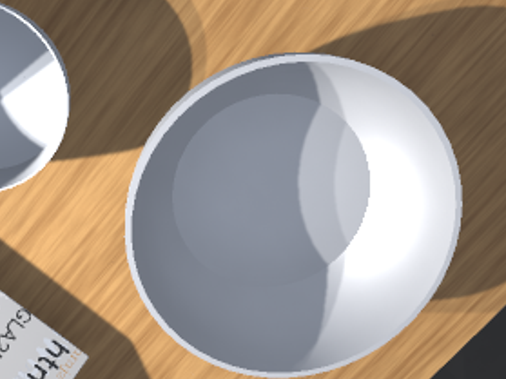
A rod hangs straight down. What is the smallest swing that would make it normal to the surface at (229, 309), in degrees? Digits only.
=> 56
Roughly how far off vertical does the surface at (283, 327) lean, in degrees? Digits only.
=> 26
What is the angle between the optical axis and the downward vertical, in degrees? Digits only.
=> 19
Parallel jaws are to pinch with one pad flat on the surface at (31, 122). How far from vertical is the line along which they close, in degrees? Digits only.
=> 0
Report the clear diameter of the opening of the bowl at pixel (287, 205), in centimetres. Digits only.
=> 15.1
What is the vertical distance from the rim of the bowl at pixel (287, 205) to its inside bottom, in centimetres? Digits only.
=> 5.6
